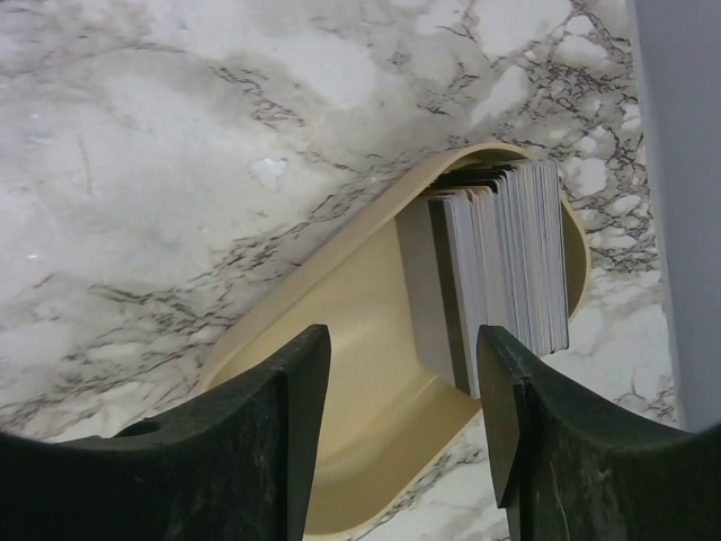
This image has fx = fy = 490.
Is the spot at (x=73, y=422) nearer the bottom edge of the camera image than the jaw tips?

Yes.

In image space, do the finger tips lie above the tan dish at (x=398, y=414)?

Yes.

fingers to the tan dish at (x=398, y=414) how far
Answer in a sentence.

The tan dish sits 0.117 metres from the gripper's fingertips.

